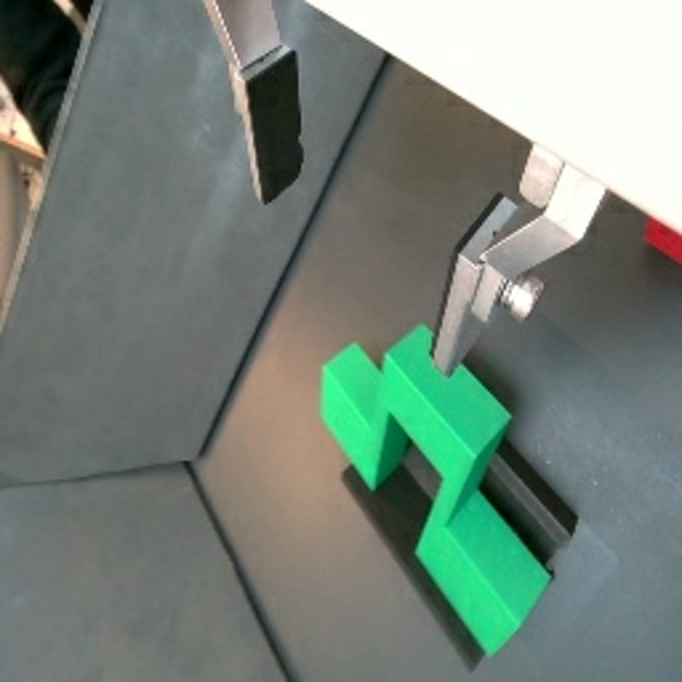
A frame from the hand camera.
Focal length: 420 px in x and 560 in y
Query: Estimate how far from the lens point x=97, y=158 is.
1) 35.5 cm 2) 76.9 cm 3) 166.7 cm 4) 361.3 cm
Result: 1
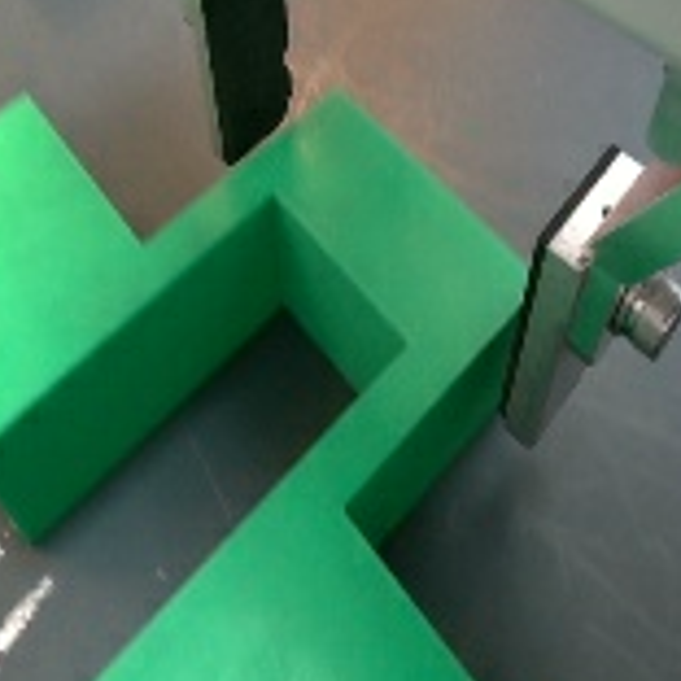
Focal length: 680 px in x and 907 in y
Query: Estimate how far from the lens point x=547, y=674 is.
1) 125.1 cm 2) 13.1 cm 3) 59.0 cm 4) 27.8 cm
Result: 2
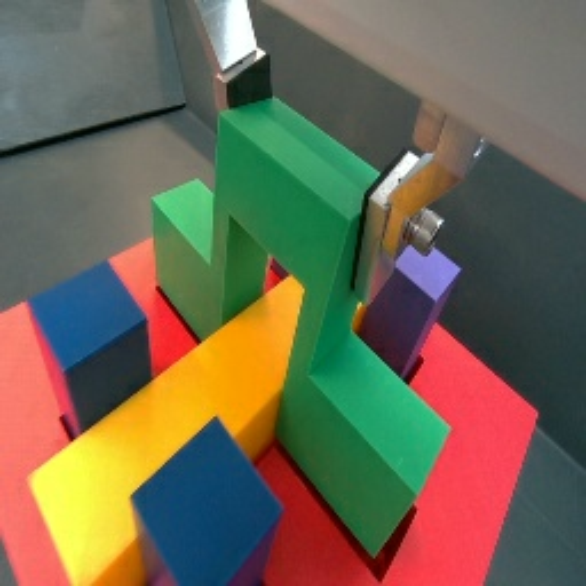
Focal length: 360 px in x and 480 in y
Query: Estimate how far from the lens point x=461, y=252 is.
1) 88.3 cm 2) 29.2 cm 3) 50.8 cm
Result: 2
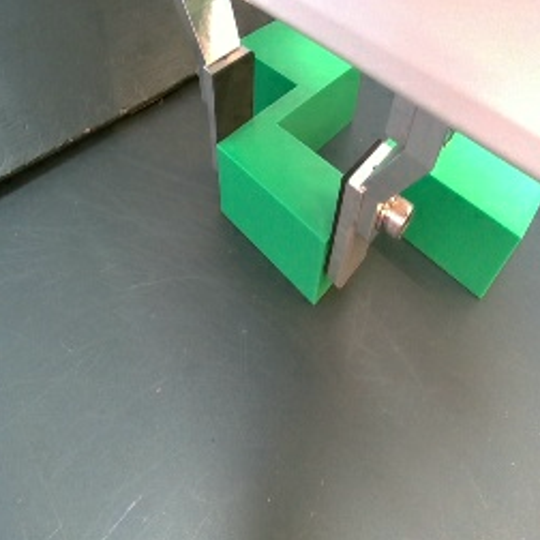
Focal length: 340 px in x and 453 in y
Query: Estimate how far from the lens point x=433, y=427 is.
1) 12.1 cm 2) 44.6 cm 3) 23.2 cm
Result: 1
